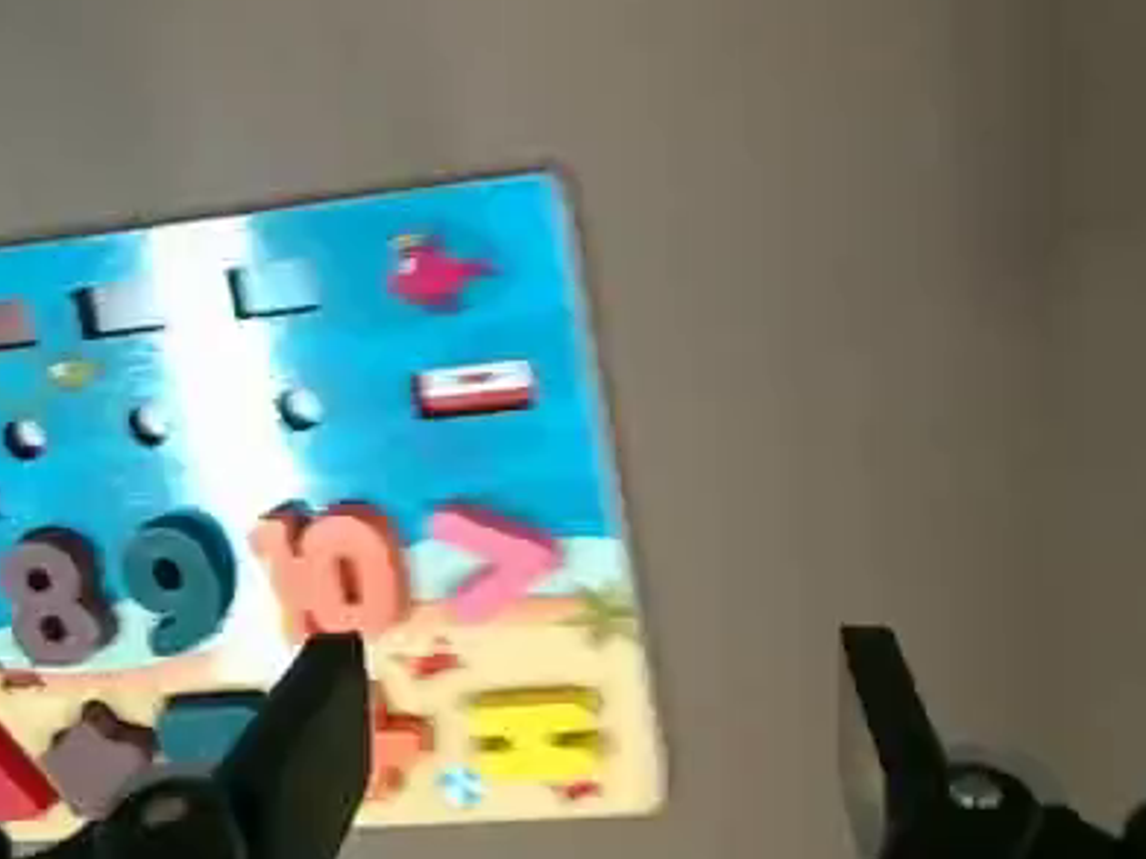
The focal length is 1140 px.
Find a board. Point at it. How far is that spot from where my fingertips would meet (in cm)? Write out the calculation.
Where the fingertips would meet: at (610, 661), depth ~ 15.6 cm
Board: at (499, 244), depth ~ 28.6 cm
Ahead = object depth - fingertip depth = 28.6 - 15.6 = 13.0 cm
Right of the fingertips ~ -3.5 cm
Down from the fingertips ~ -5.9 cm
Straight-line distance = sqrt(ahead**2 + right**2 + down**2) = sqrt(13.0**2 + (-3.5)**2 + (-5.9)**2) = 14.7 cm
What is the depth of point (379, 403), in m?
0.30
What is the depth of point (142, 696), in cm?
32.7
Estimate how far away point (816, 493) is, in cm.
29.0
